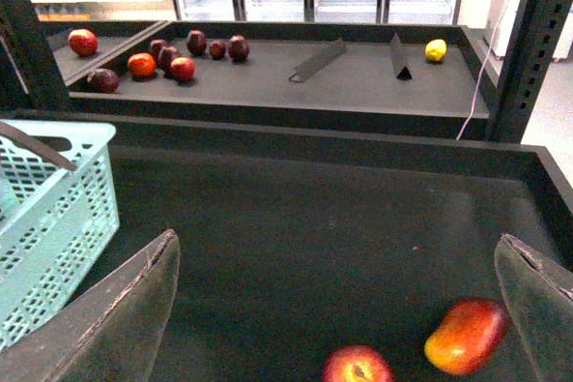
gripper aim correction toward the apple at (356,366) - right by 4.5 centimetres / down by 32.3 centimetres
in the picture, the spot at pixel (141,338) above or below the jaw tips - below
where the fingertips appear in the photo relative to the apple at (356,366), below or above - above
